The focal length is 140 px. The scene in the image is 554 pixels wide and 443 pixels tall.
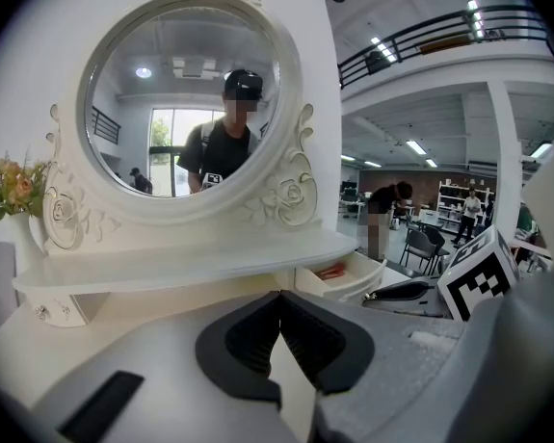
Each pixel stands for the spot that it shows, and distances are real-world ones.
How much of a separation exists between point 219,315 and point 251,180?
0.246 m

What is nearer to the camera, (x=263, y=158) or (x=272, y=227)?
(x=263, y=158)

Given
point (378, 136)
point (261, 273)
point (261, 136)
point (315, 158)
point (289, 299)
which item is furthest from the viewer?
point (378, 136)

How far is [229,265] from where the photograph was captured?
8.00 inches

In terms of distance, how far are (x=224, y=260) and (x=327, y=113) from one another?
47.7cm

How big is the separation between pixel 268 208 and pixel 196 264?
0.182 meters

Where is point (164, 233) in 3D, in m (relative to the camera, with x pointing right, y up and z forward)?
(-0.215, -0.024, 0.238)

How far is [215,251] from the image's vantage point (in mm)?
247

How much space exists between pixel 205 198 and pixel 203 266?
0.390 feet

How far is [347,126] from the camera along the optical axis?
2.630 m

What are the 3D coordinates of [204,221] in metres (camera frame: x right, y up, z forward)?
(-0.137, 0.000, 0.260)

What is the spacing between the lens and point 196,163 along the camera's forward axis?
0.251 metres

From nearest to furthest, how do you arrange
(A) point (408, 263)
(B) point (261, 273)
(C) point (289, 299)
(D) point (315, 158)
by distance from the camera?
(C) point (289, 299), (B) point (261, 273), (D) point (315, 158), (A) point (408, 263)

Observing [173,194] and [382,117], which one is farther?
[382,117]

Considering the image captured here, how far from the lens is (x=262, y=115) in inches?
10.79

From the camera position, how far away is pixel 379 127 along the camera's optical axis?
2548 millimetres

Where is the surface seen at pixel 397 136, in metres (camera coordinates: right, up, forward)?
(3.048, 2.147, 2.681)

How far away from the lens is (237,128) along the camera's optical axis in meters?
0.264

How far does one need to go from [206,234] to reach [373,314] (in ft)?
0.948

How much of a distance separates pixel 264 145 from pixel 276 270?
9.24 inches

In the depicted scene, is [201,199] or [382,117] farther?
[382,117]

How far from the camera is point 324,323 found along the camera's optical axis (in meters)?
0.061

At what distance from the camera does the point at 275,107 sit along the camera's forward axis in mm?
272
